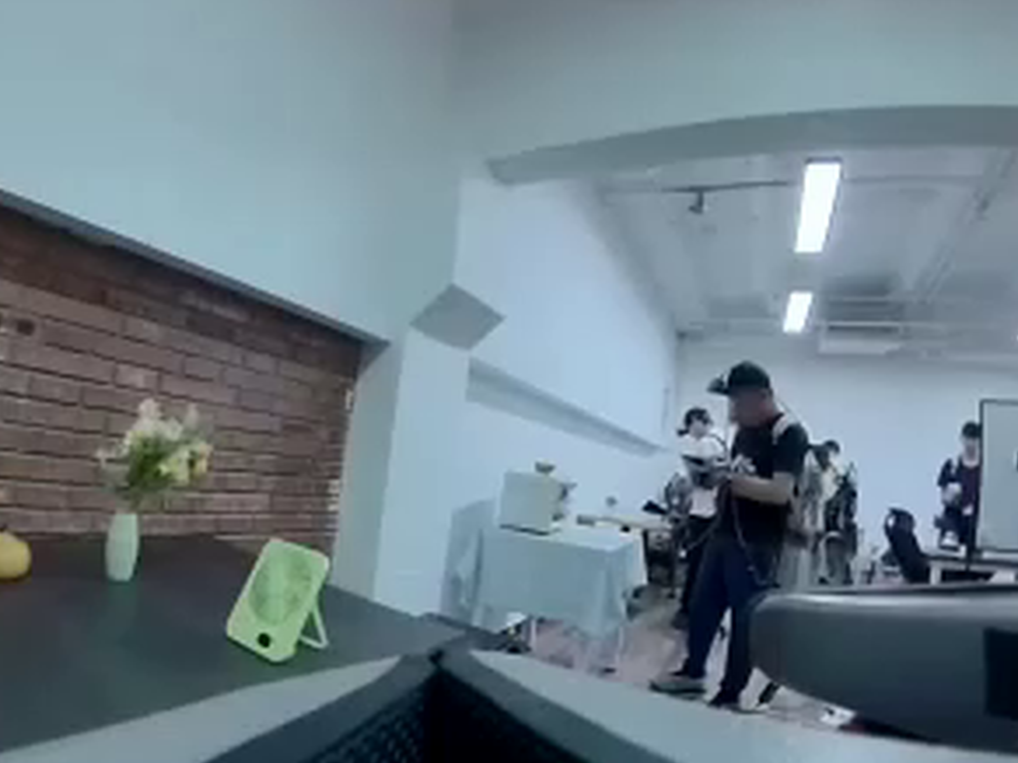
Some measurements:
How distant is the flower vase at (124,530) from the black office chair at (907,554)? 164.5 inches
